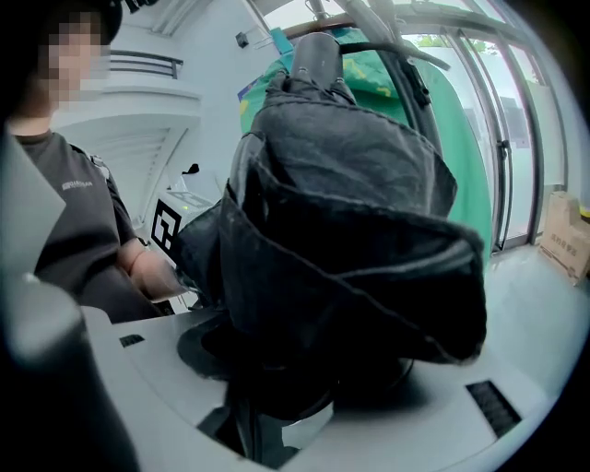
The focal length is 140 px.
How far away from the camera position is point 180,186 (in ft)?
3.698

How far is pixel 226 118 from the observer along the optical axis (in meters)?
1.046

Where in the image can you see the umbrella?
[350, 221]

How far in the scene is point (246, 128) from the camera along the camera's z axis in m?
0.212

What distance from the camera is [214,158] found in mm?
1268

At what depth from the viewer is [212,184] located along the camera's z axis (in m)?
1.283

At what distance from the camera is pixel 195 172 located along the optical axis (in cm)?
118.6

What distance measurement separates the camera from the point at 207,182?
49.43 inches
